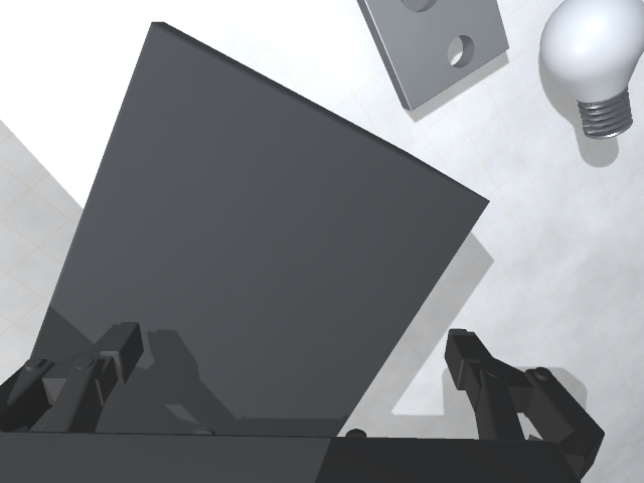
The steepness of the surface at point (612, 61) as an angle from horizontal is 27 degrees.
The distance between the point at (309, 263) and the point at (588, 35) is 7.2 inches.
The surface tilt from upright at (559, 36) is 9 degrees.
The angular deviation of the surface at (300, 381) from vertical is 90 degrees.
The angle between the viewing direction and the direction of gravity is 30 degrees.
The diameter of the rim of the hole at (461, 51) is 0.6 inches.
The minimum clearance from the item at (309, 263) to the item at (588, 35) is 3.4 inches.
